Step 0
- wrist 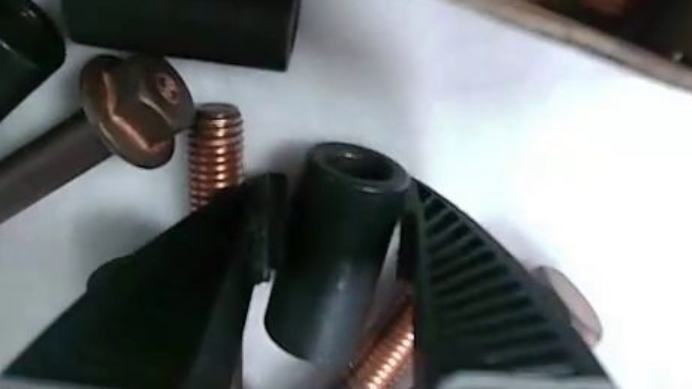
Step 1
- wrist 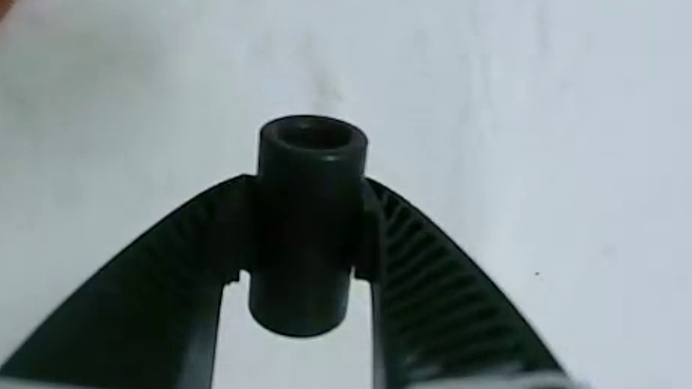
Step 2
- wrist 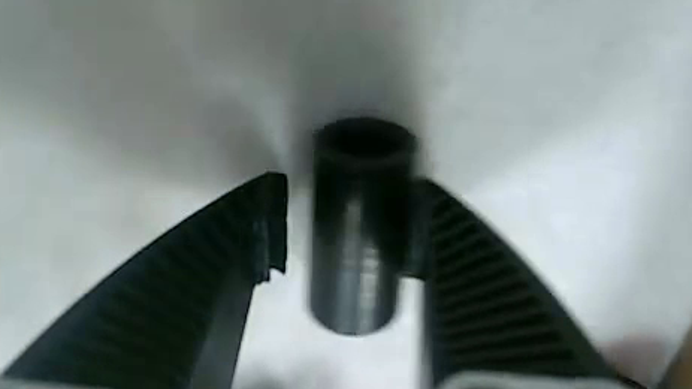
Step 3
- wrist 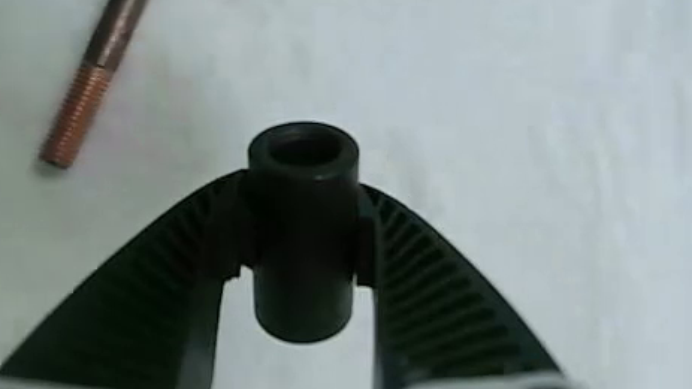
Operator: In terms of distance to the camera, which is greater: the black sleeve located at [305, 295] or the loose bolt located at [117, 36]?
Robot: The loose bolt.
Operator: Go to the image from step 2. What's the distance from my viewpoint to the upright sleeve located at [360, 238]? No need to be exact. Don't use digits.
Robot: Five inches.
